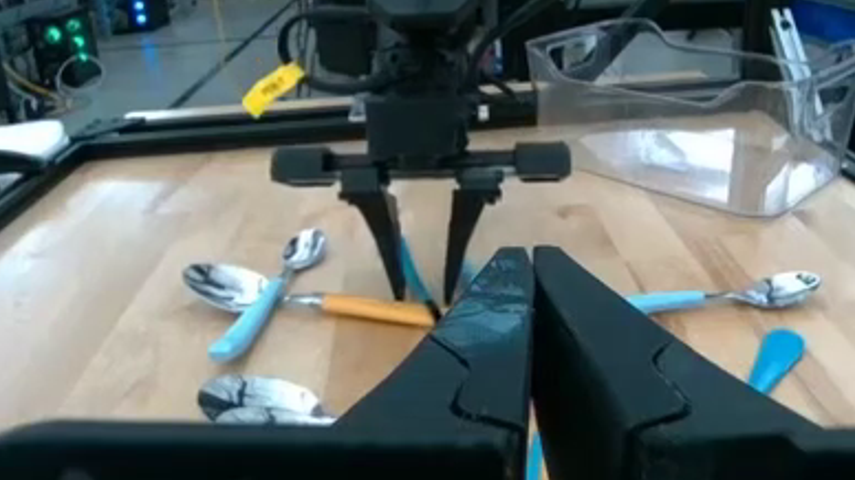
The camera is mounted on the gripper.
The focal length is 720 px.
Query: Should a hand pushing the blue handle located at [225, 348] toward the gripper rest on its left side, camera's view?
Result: Yes
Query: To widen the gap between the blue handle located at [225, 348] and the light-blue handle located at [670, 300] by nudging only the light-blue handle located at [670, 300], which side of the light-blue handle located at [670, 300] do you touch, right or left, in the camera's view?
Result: Left
